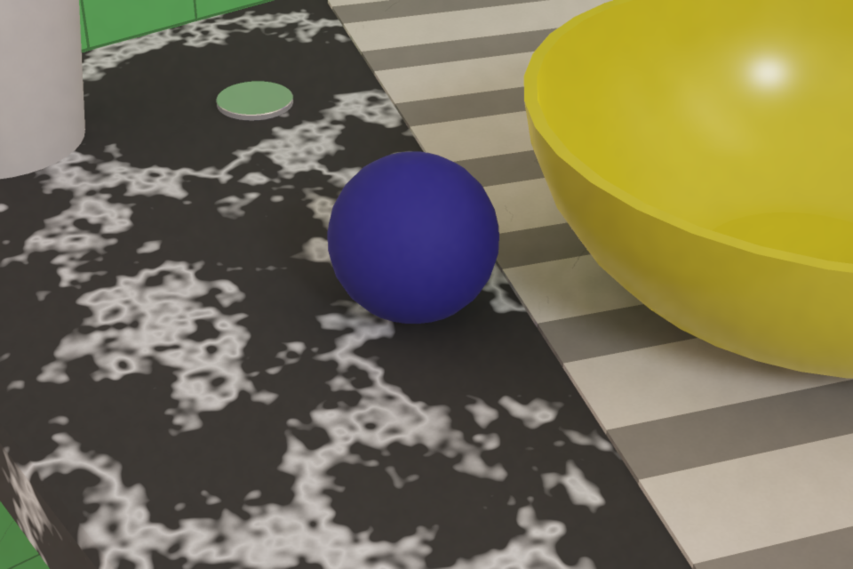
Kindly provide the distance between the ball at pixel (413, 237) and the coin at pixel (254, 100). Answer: 13.6 centimeters
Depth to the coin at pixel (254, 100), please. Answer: 40.1 centimeters
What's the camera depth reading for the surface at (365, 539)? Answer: 25.1 centimeters
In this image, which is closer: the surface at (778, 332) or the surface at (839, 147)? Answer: the surface at (778, 332)
